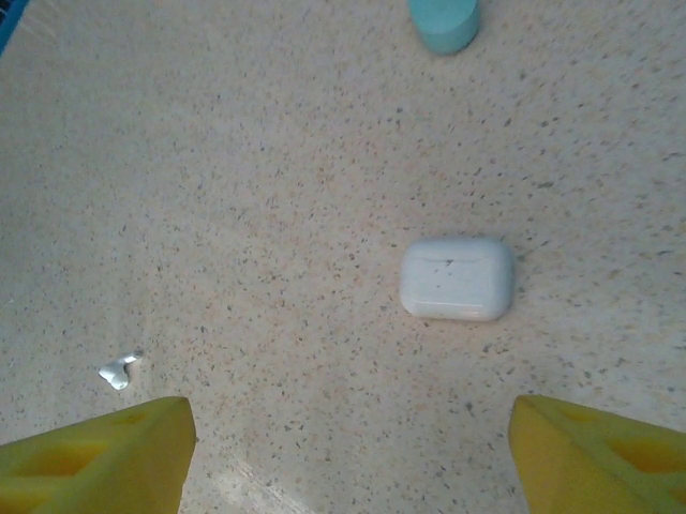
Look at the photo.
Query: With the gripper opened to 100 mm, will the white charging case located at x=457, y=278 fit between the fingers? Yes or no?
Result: yes
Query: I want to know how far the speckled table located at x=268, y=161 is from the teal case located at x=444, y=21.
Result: approximately 153 mm
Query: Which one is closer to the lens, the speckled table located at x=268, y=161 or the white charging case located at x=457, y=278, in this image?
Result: the white charging case
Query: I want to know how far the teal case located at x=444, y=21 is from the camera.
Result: approximately 260 mm
